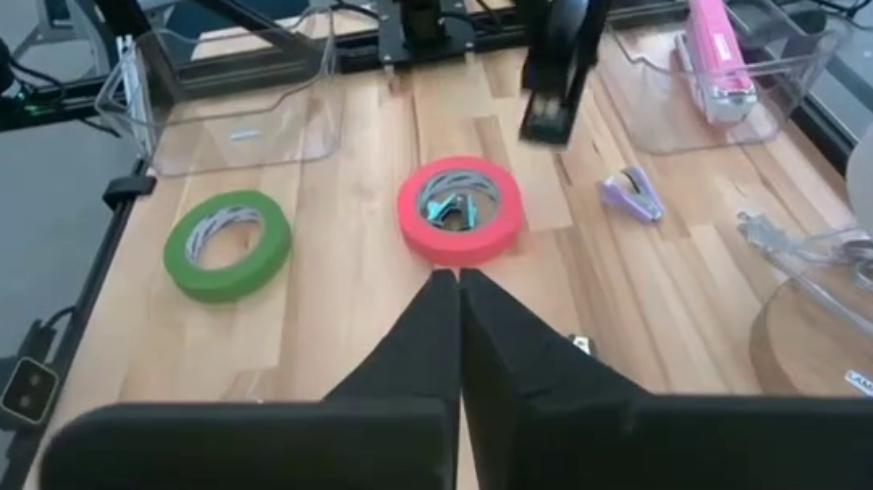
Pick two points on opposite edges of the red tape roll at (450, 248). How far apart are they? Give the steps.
Actual size ~ 11.6 cm
Edge pixels: (398, 211), (522, 211)
Size in pixels = 522 - 398 = 124 px
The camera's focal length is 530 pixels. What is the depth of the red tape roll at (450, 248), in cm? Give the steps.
Distance = focal length * actual size / size in pixels = 530 * 11.6 / 124 = 49.6 cm
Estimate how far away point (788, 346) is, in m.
0.36
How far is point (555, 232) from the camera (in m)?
0.49
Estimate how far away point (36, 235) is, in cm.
183.2
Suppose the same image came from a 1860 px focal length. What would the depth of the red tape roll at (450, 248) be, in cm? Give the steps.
Distance = focal length * actual size / size in pixels = 1860 * 11.6 / 124 = 174.0 cm
